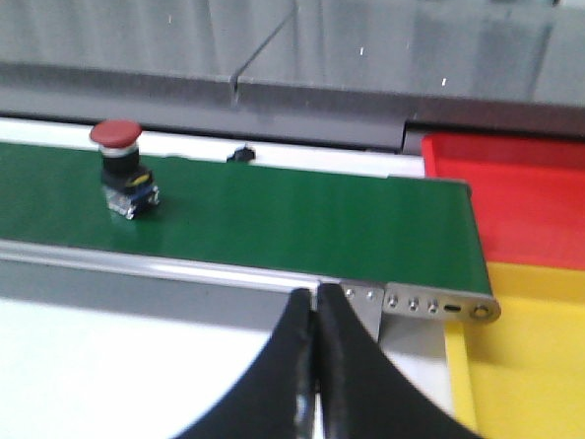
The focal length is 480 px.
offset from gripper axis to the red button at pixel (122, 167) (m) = left 0.16 / down 0.05
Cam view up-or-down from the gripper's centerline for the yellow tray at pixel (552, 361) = down
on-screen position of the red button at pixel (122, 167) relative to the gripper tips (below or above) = above
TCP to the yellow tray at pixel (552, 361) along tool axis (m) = 0.21
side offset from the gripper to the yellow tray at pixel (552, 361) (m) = right 0.18
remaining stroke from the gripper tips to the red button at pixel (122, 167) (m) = 0.28
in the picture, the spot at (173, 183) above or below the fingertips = above
